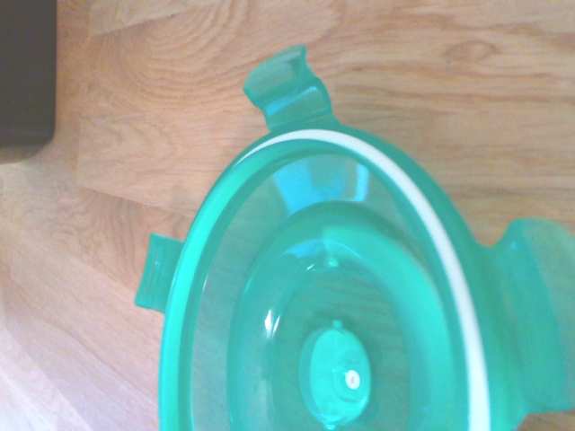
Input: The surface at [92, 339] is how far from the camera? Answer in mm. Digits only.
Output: 339
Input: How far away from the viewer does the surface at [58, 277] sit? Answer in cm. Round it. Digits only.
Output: 38
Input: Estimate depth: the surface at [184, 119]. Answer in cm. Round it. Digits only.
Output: 26
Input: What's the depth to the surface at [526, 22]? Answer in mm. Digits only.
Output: 139
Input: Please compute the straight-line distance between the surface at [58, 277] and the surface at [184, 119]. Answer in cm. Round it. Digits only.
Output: 19
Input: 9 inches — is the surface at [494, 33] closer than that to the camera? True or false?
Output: true
